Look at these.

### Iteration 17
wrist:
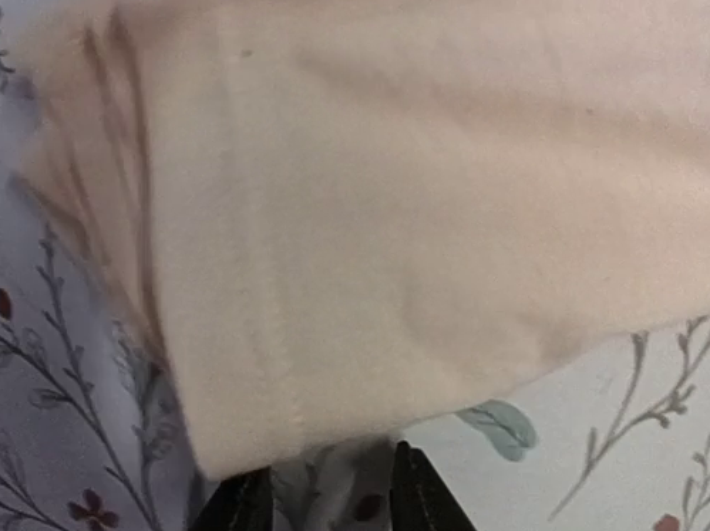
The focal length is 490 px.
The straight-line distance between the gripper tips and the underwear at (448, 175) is seven centimetres.

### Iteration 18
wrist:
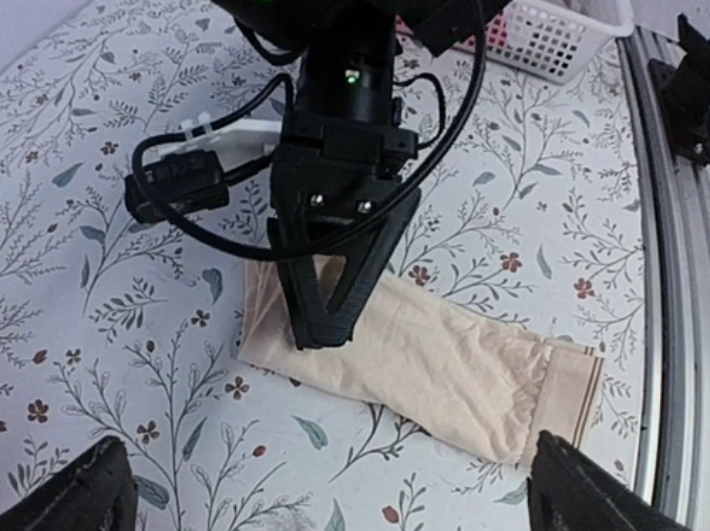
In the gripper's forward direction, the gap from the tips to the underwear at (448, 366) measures sixteen centimetres.
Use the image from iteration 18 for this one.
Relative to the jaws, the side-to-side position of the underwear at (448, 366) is seven centimetres to the right.
